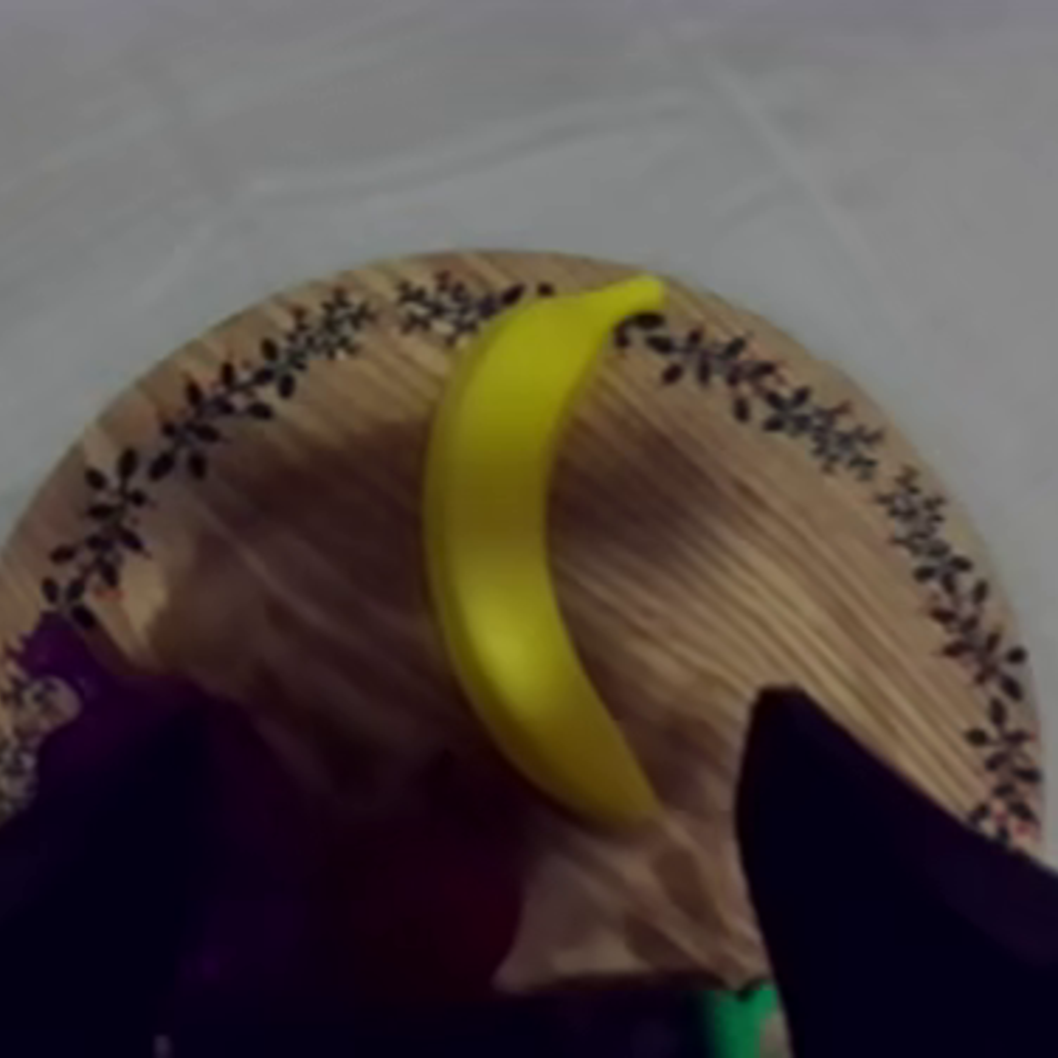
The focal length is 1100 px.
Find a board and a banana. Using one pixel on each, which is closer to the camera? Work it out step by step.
Board: at (870, 465), depth ≈ 30.9 cm
Banana: at (516, 550), depth ≈ 26.5 cm
Compare the depths: 26.5 < 30.9
Closer to the camera: banana
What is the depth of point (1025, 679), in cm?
29.8
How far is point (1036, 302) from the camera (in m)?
0.34
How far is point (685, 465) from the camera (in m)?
0.31
